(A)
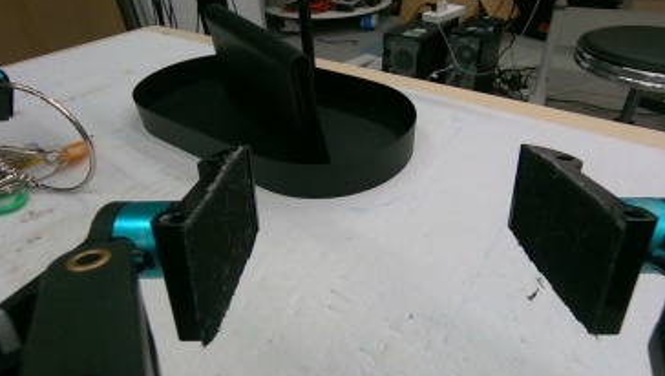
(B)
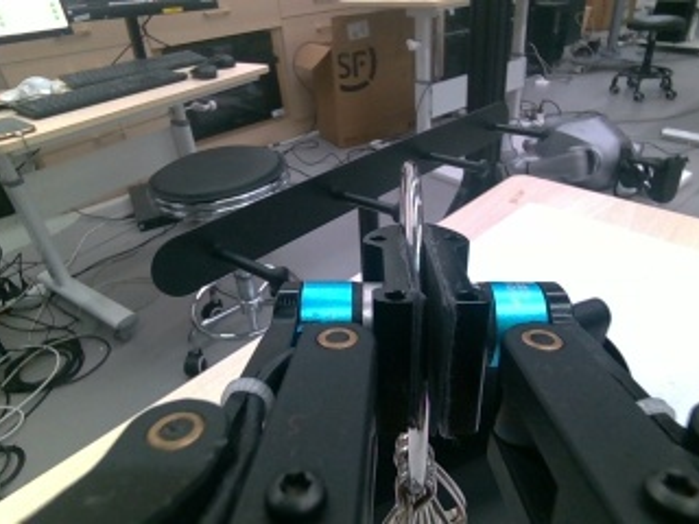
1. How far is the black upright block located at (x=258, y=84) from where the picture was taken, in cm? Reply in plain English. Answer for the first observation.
That's 33.3 centimetres.
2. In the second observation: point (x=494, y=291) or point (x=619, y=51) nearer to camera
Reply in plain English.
Going with point (x=494, y=291).
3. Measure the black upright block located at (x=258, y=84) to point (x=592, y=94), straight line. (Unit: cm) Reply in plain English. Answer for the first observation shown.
Looks like 200.9 centimetres.
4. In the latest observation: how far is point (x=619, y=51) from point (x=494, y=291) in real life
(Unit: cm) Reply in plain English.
Just about 463.1 centimetres.
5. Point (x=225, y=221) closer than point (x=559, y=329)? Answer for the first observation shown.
yes
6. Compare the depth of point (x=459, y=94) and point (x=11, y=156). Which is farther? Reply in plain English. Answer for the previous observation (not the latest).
Farther: point (x=459, y=94)
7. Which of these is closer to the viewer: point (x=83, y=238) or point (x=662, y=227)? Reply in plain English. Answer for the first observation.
Point (x=662, y=227), I think.
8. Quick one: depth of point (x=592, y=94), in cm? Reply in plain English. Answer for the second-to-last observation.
Roughly 182.2 centimetres from the viewpoint.
